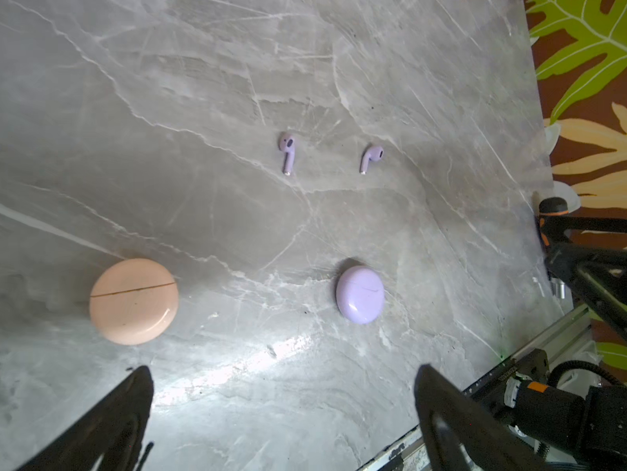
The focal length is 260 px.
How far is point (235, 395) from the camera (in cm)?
20.4
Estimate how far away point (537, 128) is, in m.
0.462
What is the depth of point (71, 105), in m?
0.172
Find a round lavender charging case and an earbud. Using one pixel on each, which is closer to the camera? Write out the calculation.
Round lavender charging case: at (360, 293), depth ≈ 23.8 cm
Earbud: at (374, 154), depth ≈ 27.1 cm
Compare the depths: 23.8 < 27.1
Answer: round lavender charging case
